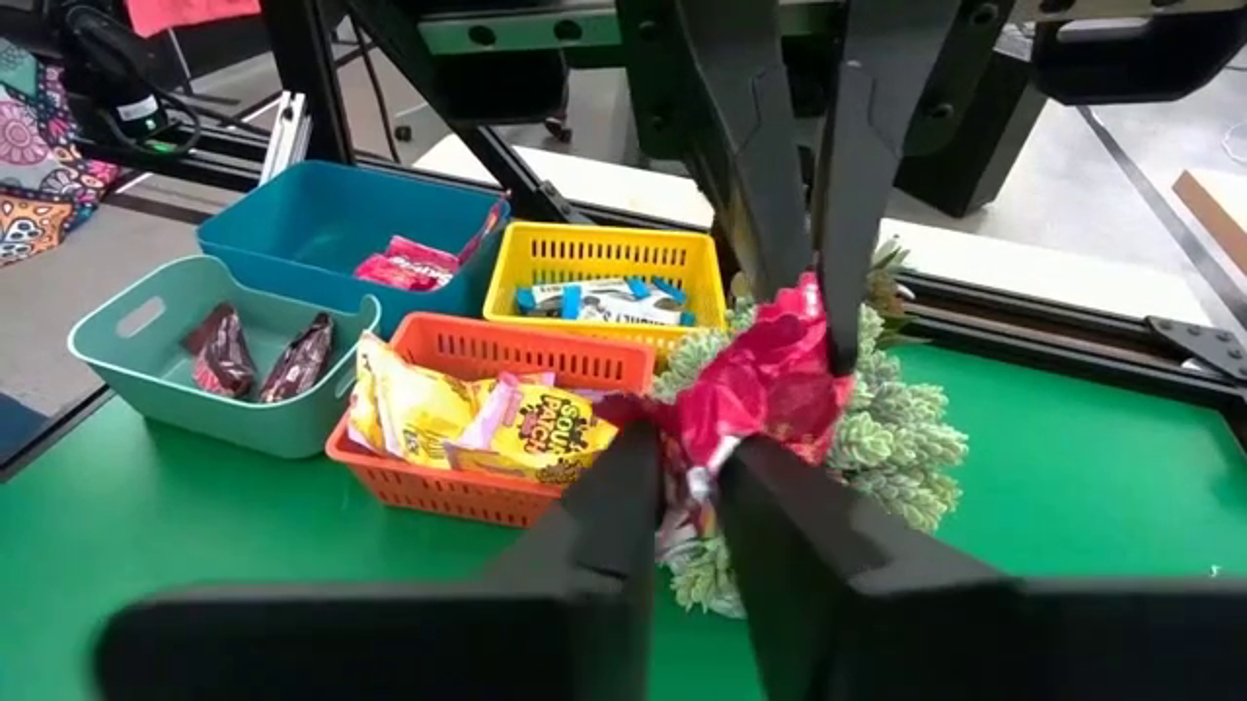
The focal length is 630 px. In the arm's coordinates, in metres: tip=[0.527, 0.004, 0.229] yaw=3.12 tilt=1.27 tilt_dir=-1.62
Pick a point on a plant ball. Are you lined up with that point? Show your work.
Plant ball: pixel (887, 439)
Going straight down, the gripper lands at: (681, 453)
Gap right in the image ~ 0.094 m
Gap up in the image ~ 0.086 m
Image right, in the arm's axes = (cos(yaw), sin(yaw)) = (cos(3.12), sin(3.12)) = (-1.000, 0.022)
Image up, in the arm's axes = (-sin(yaw), cos(yaw)) = (-0.022, -1.000)
Move = gap right * image right + gap up * image up = 0.094 * (-1.000, 0.022) + 0.086 * (-0.022, -1.000) = (-0.096, -0.084) m
Goal = tip + move = (0.527, 0.004) + (-0.096, -0.084) = (0.431, -0.080) m
Distance to move = sqrt((-0.096)**2 + (-0.084)**2) = 0.128 m
Lined up (within 0.02 m)? 0.128 >= 0.02, so no
